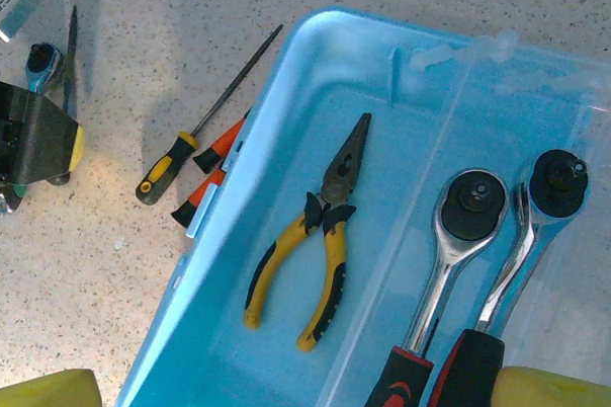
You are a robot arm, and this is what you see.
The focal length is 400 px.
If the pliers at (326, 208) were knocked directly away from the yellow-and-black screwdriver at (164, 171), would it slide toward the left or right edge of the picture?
right
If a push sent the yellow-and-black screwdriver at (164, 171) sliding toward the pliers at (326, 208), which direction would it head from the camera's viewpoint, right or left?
right
